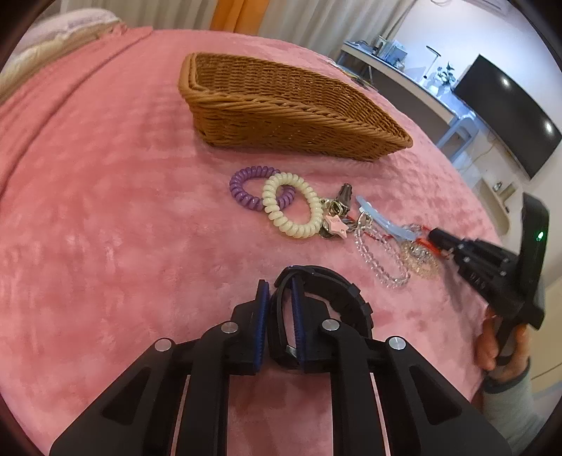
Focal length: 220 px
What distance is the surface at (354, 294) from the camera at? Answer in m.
About 0.122 meters.
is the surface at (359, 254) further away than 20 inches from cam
No.
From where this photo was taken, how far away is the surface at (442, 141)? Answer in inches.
Approximately 41.0 inches.
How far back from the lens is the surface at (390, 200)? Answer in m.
0.239 meters.
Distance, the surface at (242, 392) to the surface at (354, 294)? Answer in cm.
roughly 8.6 centimeters
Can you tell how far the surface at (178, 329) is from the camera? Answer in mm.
About 100 millimeters from the camera.
